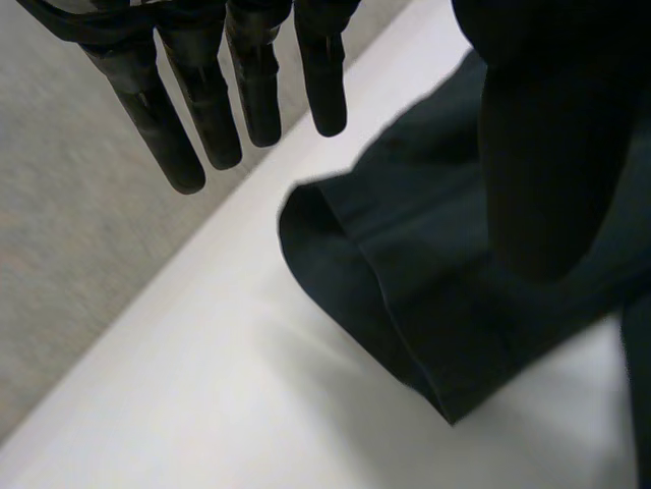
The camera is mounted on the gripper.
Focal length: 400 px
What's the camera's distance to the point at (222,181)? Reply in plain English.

Roughly 0.646 meters from the viewpoint.

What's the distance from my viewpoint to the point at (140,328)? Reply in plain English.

The camera is 0.494 meters from the point at (140,328).

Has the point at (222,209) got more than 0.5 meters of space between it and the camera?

yes

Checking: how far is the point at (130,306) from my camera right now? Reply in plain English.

Roughly 0.590 meters from the viewpoint.

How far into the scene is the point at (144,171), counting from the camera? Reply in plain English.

I'd say 0.585 meters.

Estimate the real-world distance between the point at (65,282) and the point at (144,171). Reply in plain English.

0.190 meters

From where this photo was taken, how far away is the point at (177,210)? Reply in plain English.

Around 0.615 meters.

